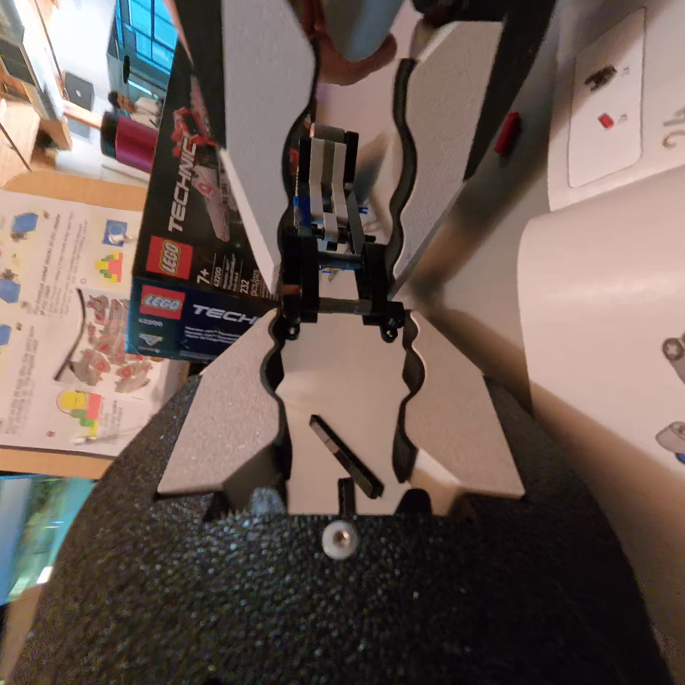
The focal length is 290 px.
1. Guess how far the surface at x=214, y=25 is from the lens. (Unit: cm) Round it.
8
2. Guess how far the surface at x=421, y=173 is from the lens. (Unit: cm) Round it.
10
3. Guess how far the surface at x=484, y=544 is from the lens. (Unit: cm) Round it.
5
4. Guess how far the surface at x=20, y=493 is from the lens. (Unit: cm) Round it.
398
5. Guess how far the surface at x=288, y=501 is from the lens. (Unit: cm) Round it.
25
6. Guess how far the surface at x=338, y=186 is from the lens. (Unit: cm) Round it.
19
